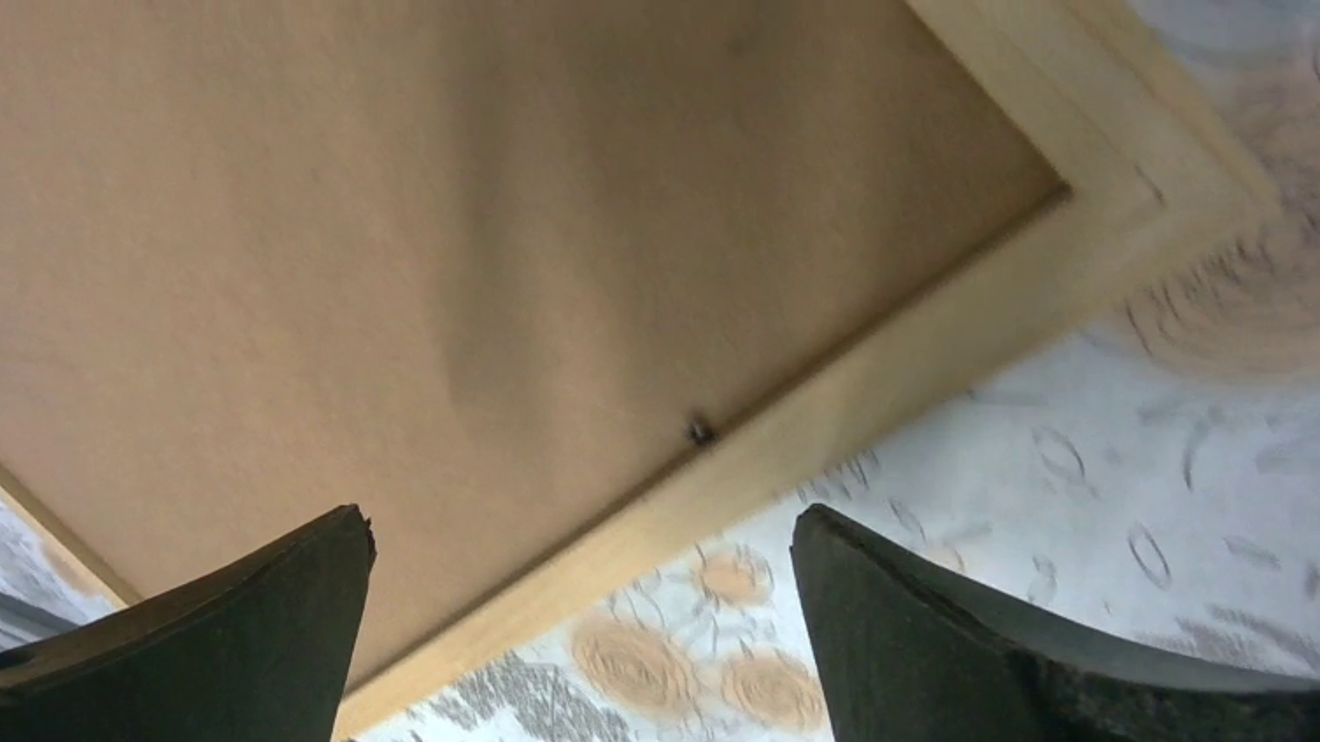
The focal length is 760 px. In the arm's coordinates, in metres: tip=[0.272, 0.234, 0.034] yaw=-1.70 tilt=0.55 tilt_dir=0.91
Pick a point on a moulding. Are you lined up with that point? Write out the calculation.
Moulding: at (886, 378)
Where the gripper would land: (639, 447)
Gap right in the image ≈ 0.047 m
Gap up in the image ≈ 0.030 m
Image right, in the arm's axes = (cos(yaw), sin(yaw)) = (cos(-1.70), sin(-1.70)) = (-0.129, -0.992)
Image up, in the arm's axes = (-sin(yaw), cos(yaw)) = (0.992, -0.129)
Move = gap right * image right + gap up * image up = 0.047 * (-0.129, -0.992) + 0.030 * (0.992, -0.129) = (0.024, -0.050) m
New position = tip + move = (0.272, 0.234) + (0.024, -0.050) = (0.296, 0.184) m
Distance to move = sqrt(0.024^2 + (-0.050)^2) = 0.055 m
Lined up (within 0.02 m)? 0.055 >= 0.02, so no
